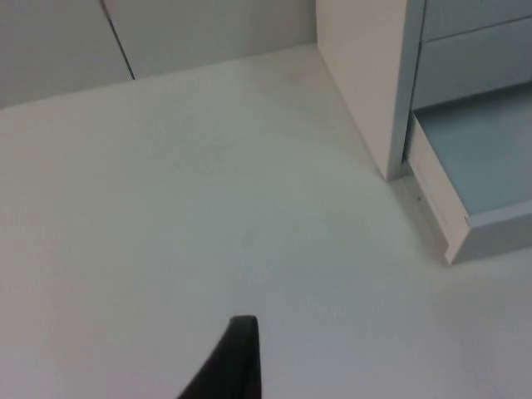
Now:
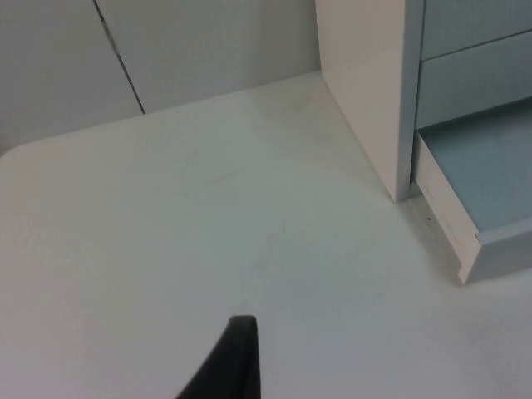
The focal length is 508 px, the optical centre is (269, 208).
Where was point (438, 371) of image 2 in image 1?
[421, 349]
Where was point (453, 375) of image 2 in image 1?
[436, 352]
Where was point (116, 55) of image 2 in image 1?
[108, 19]
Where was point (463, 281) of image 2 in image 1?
[449, 262]
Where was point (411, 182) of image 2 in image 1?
[403, 162]
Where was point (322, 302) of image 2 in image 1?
[311, 279]
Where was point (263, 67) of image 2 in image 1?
[259, 37]
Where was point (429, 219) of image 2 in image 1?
[419, 200]
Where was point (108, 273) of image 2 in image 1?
[98, 243]
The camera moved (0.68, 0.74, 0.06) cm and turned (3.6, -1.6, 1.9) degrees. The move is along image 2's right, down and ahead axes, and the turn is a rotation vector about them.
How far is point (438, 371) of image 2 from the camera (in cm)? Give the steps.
Same point in image 1: (421, 349)
Lens distortion: small
Corrected for the turn = (421, 349) rotated by (-3.6, 1.6, -1.9) degrees = (445, 380)
Shift in y = 380 - 371 = 9 px, too small to triangulate
Estimated depth ~ 43.1 cm
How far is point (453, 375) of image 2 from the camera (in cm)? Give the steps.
Same point in image 1: (436, 352)
Lens distortion: small
Corrected for the turn = (436, 352) rotated by (-3.6, 1.6, -1.9) degrees = (461, 383)
Shift in x = 461 - 453 = 8 px, too small to triangulate
Estimated depth ~ 42.8 cm
